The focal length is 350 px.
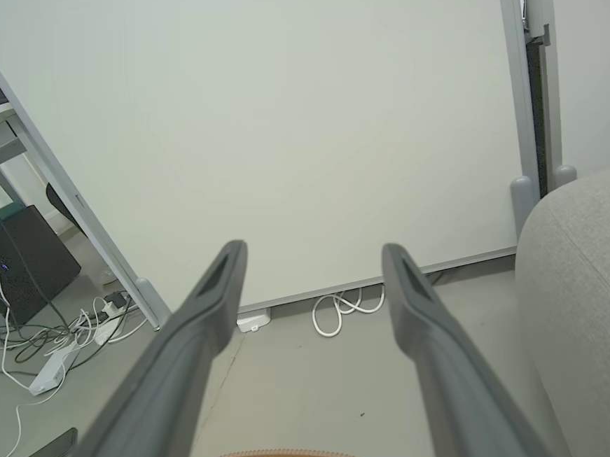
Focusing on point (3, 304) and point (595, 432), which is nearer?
point (595, 432)

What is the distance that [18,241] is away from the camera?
1.82 meters

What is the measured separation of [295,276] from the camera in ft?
2.84

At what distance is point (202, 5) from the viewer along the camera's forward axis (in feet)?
2.00

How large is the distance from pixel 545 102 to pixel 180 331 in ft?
2.42

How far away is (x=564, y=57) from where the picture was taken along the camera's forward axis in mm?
553

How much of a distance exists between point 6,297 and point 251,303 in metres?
1.44

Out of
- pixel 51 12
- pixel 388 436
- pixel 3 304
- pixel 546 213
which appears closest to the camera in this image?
pixel 546 213

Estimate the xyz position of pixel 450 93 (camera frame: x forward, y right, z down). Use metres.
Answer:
(0.612, 0.263, -0.245)

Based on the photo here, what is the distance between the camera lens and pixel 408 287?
0.08 m

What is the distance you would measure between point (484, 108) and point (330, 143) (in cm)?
29.3

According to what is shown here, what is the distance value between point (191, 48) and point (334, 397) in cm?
72.9

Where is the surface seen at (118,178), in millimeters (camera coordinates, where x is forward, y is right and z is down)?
(807, -434, -115)

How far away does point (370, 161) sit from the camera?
69.5 cm

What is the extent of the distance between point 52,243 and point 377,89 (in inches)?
85.20

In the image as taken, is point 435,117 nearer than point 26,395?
Yes

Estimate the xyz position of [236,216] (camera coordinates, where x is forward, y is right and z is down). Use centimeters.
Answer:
(80.7, -16.1, -2.7)

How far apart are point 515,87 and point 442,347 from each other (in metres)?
0.68

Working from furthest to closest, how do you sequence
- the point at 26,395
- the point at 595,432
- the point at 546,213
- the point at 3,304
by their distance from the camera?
the point at 3,304
the point at 26,395
the point at 546,213
the point at 595,432

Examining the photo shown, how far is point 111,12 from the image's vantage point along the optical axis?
637 millimetres

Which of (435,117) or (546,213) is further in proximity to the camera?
(435,117)

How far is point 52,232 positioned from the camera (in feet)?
6.70

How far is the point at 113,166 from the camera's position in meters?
0.79
